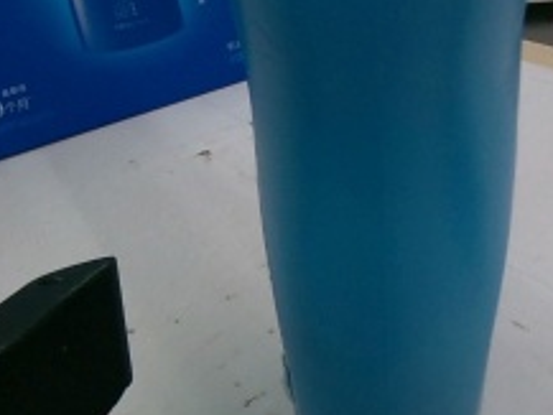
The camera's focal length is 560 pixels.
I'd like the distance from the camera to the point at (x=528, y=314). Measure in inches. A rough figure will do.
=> 8 inches
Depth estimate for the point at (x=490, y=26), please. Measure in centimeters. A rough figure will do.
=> 7 centimeters
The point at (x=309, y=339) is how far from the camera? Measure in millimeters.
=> 97 millimeters
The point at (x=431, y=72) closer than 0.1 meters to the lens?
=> yes
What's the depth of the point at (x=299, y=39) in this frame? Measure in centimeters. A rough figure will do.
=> 7 centimeters
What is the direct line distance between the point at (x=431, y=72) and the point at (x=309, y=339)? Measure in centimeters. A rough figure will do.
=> 5 centimeters
